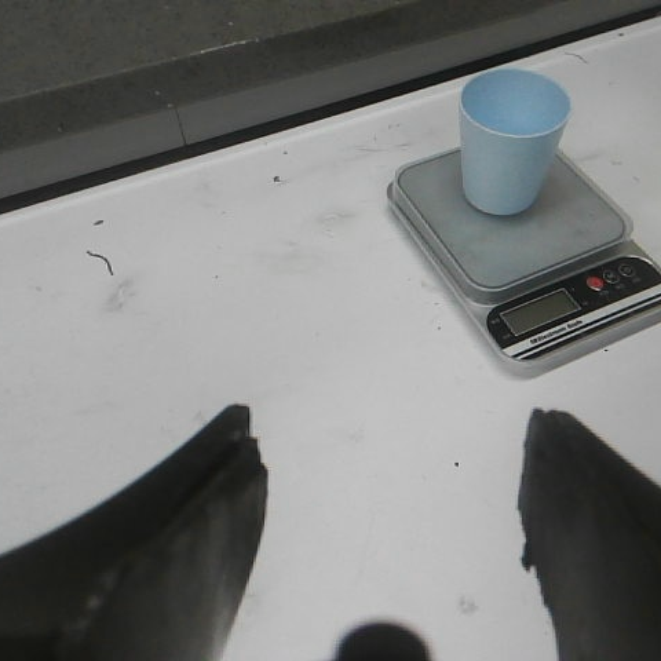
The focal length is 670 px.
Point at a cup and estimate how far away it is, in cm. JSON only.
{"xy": [514, 109], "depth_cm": 49.1}
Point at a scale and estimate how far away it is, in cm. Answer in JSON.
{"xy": [554, 281], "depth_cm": 48.3}
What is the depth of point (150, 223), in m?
0.545
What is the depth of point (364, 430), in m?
0.430
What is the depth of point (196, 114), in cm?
57.5
